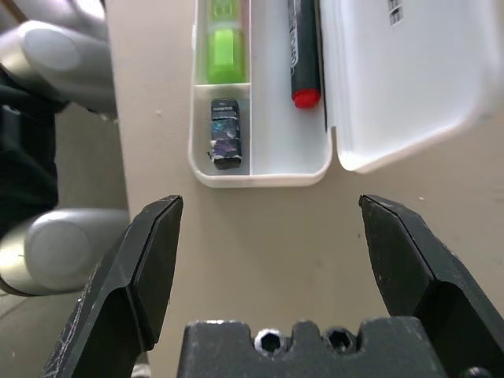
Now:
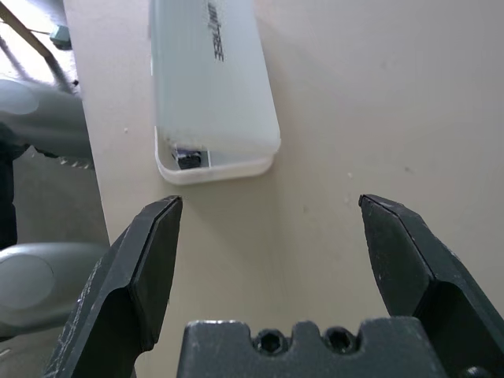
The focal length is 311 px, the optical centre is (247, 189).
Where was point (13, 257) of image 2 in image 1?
[51, 224]
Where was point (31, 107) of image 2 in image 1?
[72, 62]
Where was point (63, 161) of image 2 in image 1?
[105, 117]
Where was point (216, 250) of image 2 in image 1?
[247, 274]
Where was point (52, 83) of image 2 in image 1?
[106, 21]
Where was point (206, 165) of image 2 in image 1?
[246, 172]
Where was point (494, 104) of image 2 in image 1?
out of view
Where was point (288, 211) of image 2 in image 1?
[339, 238]
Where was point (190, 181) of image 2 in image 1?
[226, 186]
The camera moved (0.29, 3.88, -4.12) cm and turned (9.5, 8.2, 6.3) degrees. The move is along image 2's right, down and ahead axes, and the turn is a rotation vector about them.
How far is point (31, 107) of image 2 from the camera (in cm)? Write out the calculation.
Match in image 1: (72, 62)
Lens distortion: small
Without the rotation = (72, 62) rotated by (-9.5, -8.2, -6.3) degrees = (8, 132)
Shift in y = 132 − 107 = 25 px
Pixels from centre = 132 − 189 = -57 px
Depth = (focal length × move down − pixels from centre × move ahead) / shift = (311 × 3.88 − (-57) × (-4.12)) / 25 = (1206.68 − 234.84) / 25 = 971.84 / 25 = 38.9 cm
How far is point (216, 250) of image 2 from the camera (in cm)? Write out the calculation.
Match in image 1: (247, 274)
Lens distortion: small
Without the rotation = (247, 274) rotated by (-9.5, -8.2, -6.3) degrees = (214, 336)
Shift in y = 336 − 250 = 86 px
Pixels from centre = 336 − 189 = 147 px
Depth = (focal length × move down − pixels from centre × move ahead) / shift = (311 × 3.88 − 147 × (-4.12)) / 86 = (1206.68 − (-605.64)) / 86 = 1812.32 / 86 = 21.1 cm
